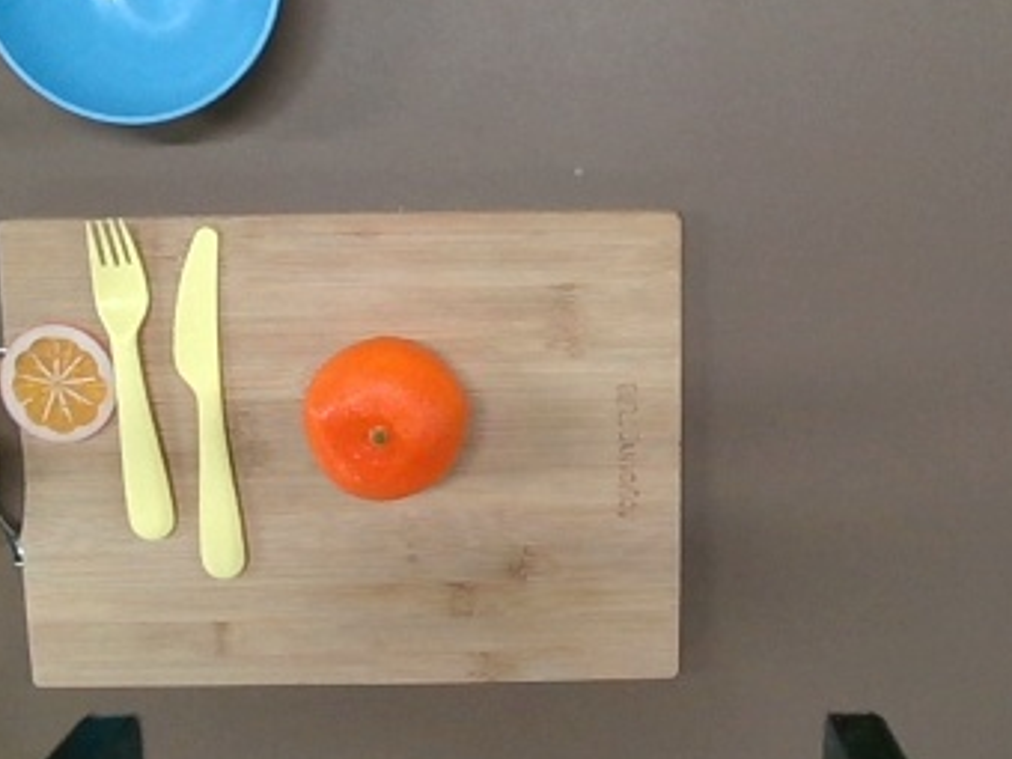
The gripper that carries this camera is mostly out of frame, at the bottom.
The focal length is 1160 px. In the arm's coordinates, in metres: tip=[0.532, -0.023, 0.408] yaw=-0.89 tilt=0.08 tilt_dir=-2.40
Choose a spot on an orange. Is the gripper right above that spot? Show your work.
Orange: at (388, 412)
Going straight down, the gripper lands at: (535, 295)
Offset right in the image ≈ -0.065 m
Offset up in the image ≈ -0.042 m
Image right, in the arm's axes = (cos(yaw), sin(yaw)) = (cos(-0.89), sin(-0.89)) = (0.629, -0.777)
Image up, in the arm's axes = (-sin(yaw), cos(yaw)) = (0.777, 0.629)
Move = offset right × image right + offset up × image up = -0.065 × (0.629, -0.777) + (-0.042) × (0.777, 0.629) = (-0.074, 0.024) m
Goal = tip + move = (0.532, -0.023) + (-0.074, 0.024) = (0.458, 0.001) m
Distance to move = √((-0.074)² + 0.024²) = 0.078 m
Lined up (within 0.02 m)? 0.078 ≥ 0.02, so no
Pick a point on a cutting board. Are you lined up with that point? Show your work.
Cutting board: at (528, 567)
Going straight down, the gripper lands at: (535, 295)
Offset right in the image ≈ -0.006 m
Offset up in the image ≈ -0.136 m
Image right, in the arm's axes = (cos(yaw), sin(yaw)) = (cos(-0.89), sin(-0.89)) = (0.629, -0.777)
Image up, in the arm's axes = (-sin(yaw), cos(yaw)) = (0.777, 0.629)
Move = offset right × image right + offset up × image up = -0.006 × (0.629, -0.777) + (-0.136) × (0.777, 0.629) = (-0.109, -0.081) m
Goal = tip + move = (0.532, -0.023) + (-0.109, -0.081) = (0.423, -0.104) m
Distance to move = √((-0.109)² + (-0.081)²) = 0.136 m
Lined up (within 0.02 m)? 0.136 ≥ 0.02, so no
